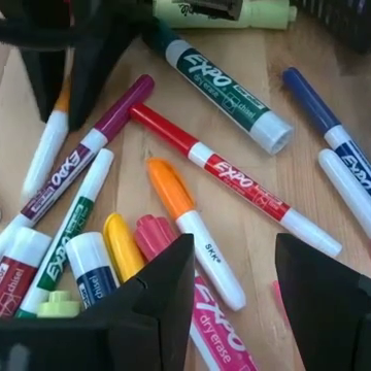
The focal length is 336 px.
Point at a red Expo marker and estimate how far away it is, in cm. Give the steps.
Pixel: (227, 181)
Opposite edges: (134, 107), (339, 253)
Size in the image = √((339 − 134)² + (253 − 107)²) = 252 px
Physical size ≈ 13.6 cm
Distance = focal length × physical size ÷ size in the image = 336 × 13.6 ÷ 252 = 18.1 cm
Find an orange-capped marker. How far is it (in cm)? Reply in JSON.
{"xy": [181, 210], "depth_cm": 16.7}
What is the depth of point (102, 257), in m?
0.155
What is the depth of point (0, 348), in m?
0.036
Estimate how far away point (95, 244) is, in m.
0.157
